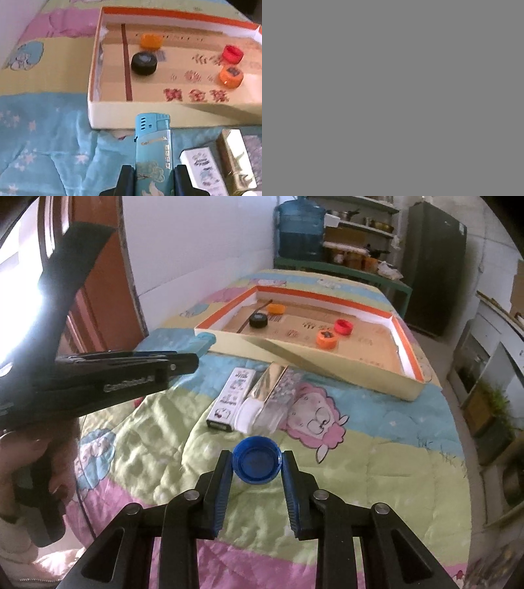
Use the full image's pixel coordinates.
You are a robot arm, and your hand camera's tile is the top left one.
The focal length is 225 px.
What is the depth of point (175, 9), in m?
0.449
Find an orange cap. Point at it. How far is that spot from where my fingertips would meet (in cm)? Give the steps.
Where the fingertips would meet: at (154, 172), depth: about 13.1 cm
Orange cap: at (151, 41), depth: about 28.3 cm
Forward = object depth - fingertip depth = 28.3 - 13.1 = 15.2 cm
Right of the fingertips: about -0.4 cm
Down from the fingertips: about -13.0 cm
Distance = sqrt(forward^2 + right^2 + down^2) = sqrt(15.2^2 + (-0.4)^2 + (-13.0)^2) = 20.0 cm
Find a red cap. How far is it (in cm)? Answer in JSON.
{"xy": [233, 53], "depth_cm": 31.2}
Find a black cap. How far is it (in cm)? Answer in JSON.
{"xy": [144, 64], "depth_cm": 24.6}
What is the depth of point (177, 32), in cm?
34.9
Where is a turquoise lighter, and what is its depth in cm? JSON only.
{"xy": [154, 180], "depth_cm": 11.7}
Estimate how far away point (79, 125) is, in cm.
19.1
